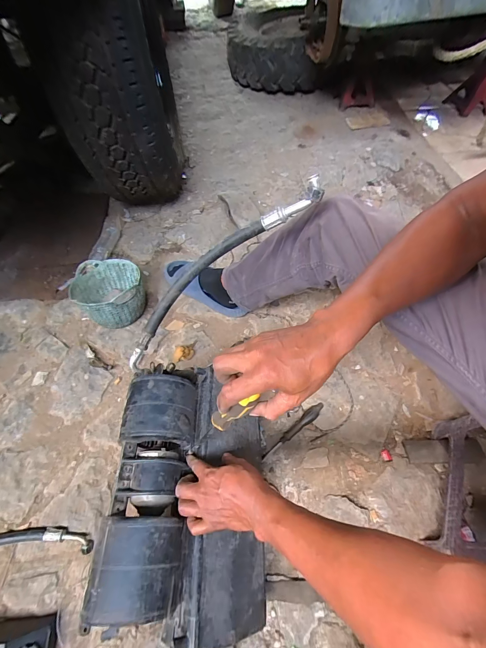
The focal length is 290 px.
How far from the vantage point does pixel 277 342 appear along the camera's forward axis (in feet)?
1.040

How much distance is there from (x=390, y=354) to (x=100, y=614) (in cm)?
77.8

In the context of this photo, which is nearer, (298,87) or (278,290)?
(278,290)

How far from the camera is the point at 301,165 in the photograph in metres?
1.243

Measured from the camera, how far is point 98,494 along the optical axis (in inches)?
24.71

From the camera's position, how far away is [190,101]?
1.596 metres

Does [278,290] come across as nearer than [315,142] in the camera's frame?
Yes

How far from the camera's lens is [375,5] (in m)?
0.685

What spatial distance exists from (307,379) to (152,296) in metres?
0.738

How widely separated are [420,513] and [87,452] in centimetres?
73.1

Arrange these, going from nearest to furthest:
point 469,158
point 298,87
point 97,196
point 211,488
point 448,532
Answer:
point 211,488 → point 448,532 → point 97,196 → point 469,158 → point 298,87

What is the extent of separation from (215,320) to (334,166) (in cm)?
90.2

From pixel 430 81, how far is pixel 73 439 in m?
2.219

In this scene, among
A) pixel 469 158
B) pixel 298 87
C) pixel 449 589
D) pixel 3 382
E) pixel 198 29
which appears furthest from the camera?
pixel 198 29

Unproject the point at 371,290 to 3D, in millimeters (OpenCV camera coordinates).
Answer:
(147, -38, 336)

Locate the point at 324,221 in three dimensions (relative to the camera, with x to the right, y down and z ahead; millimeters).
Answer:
(136, -173, 494)

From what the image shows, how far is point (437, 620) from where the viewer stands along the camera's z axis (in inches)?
7.93

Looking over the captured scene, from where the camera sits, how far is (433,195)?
116.6 cm

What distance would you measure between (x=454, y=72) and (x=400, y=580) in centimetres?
220.4

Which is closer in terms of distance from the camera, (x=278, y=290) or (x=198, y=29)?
(x=278, y=290)

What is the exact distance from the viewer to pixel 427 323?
403 millimetres

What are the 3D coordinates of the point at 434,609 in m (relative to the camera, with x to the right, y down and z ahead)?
(0.134, 0.200, 0.207)

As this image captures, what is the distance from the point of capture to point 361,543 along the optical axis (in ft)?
0.885
